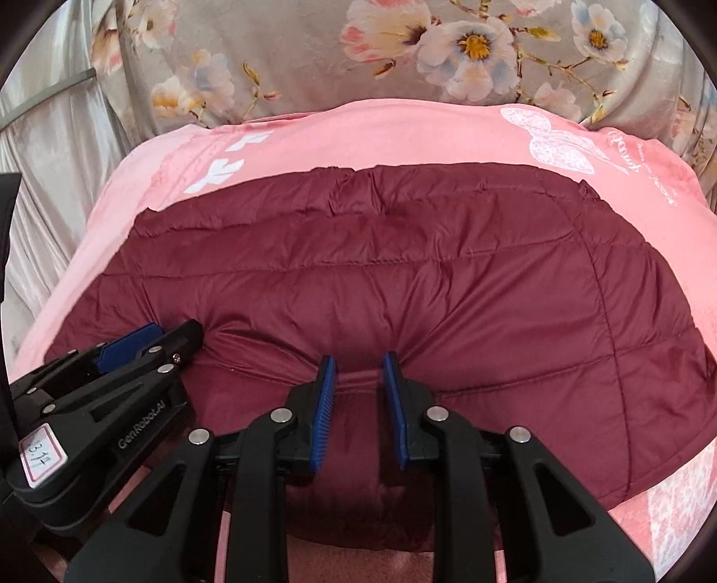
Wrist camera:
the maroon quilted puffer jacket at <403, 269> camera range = 14 centimetres
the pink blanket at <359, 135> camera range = 39 centimetres
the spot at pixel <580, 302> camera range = 11 centimetres
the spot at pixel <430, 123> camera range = 37 centimetres
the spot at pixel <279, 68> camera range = 43 centimetres
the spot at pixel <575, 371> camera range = 10 centimetres
